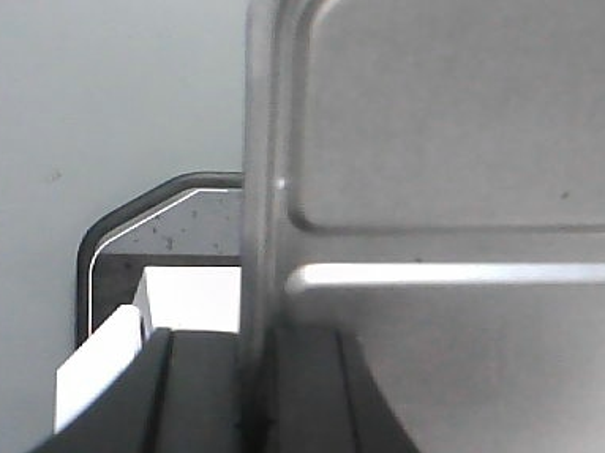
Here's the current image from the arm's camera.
How far off is pixel (474, 357) from whoever took this picture? -> Roughly 13.8 cm.
Distance of pixel (100, 19) from the lens? -> Somewhere near 86.2 cm.
From the camera's viewpoint, is pixel (70, 147) closer in than pixel (356, 259)? -> No.
Range to pixel (30, 210)? -> About 95.7 cm from the camera.
From this vantage point, how far off is pixel (67, 29)? -> Looks like 85.6 cm.
Estimate the distance from the camera to pixel (599, 422). -> About 14.9 cm.
